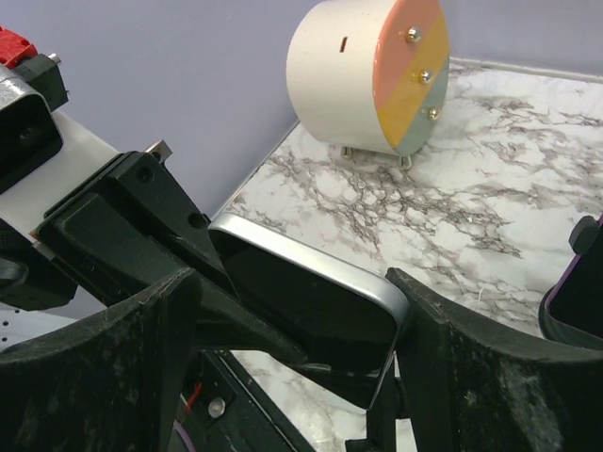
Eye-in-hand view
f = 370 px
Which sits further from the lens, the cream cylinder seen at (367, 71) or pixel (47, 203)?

cream cylinder seen at (367, 71)

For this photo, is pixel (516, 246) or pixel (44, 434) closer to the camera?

pixel (44, 434)

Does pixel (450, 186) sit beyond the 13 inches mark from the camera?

yes

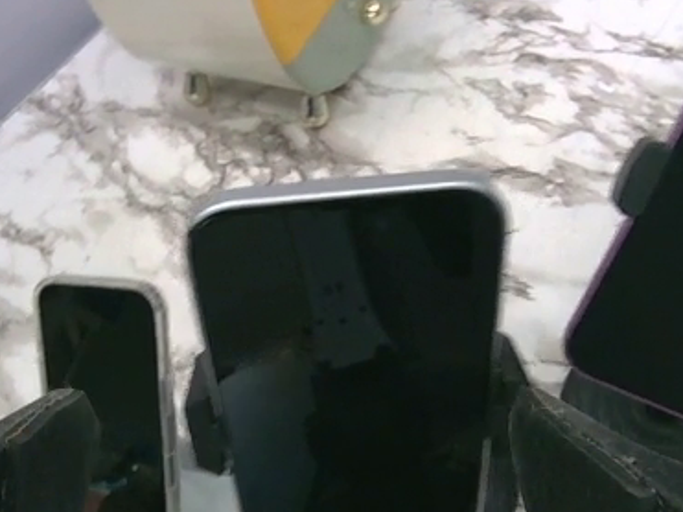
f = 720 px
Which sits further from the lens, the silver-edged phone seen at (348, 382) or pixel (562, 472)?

silver-edged phone seen at (348, 382)

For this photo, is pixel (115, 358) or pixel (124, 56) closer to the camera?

pixel (115, 358)

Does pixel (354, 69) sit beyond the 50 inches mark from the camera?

no

